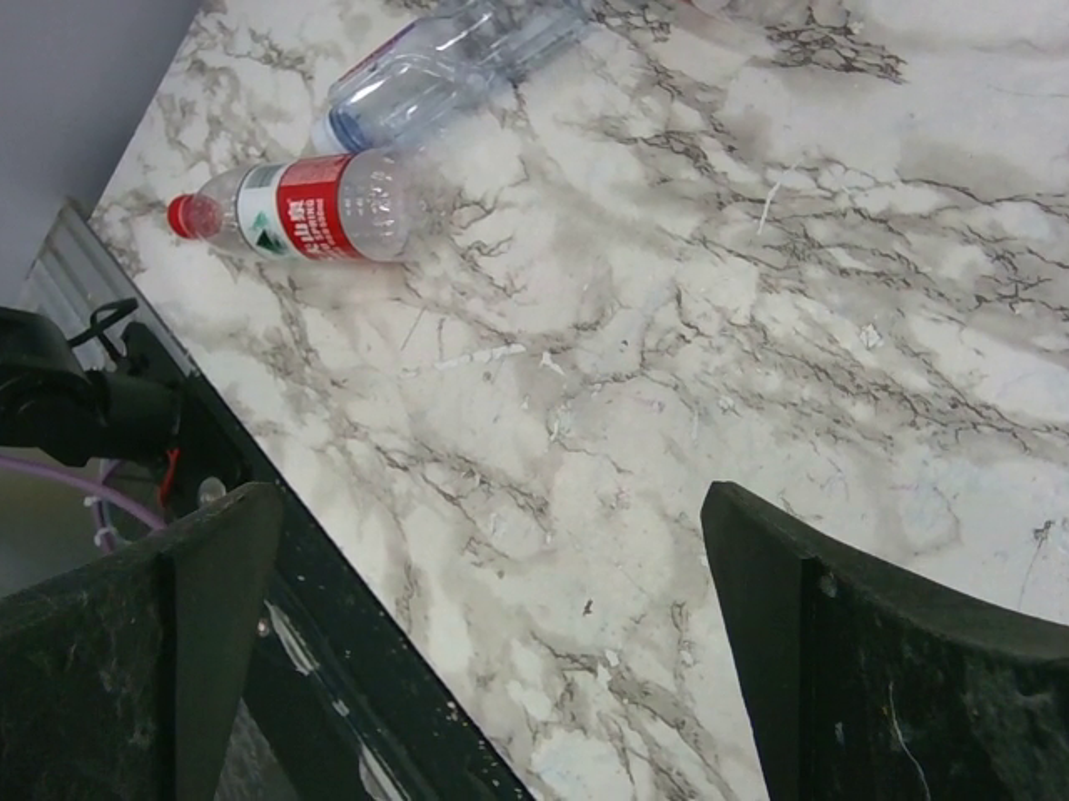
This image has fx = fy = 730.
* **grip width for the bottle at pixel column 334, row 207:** 2.3 inches
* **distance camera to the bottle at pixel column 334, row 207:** 16.0 inches
